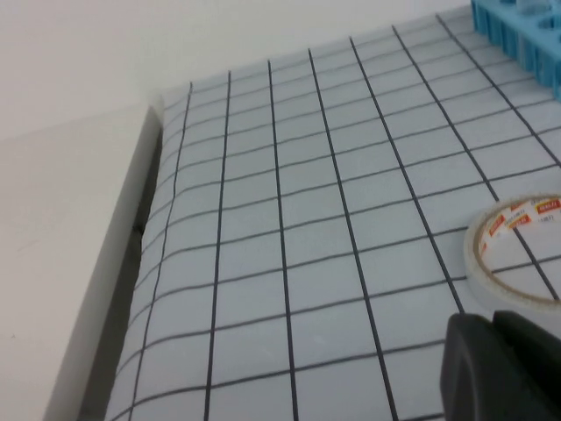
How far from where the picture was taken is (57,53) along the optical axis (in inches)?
24.66

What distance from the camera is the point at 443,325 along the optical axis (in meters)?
0.288

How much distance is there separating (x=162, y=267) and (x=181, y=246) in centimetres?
2.2

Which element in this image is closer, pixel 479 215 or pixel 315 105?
pixel 479 215

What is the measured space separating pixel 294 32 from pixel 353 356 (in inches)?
17.30

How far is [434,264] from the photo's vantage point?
32.3 centimetres

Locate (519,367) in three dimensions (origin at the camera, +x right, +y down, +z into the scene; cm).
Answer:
(3.9, 2.5, 8.7)

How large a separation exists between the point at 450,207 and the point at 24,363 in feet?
0.996

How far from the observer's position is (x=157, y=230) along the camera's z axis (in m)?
0.439

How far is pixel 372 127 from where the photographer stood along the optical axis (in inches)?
18.18

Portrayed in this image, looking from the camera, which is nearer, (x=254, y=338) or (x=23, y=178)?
(x=254, y=338)

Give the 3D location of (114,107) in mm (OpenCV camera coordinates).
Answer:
(-209, -136, 671)

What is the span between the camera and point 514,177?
36.4cm

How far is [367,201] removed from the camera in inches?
15.18

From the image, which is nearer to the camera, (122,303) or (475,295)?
(475,295)

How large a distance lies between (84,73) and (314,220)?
15.91 inches

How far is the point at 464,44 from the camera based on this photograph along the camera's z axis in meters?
0.534
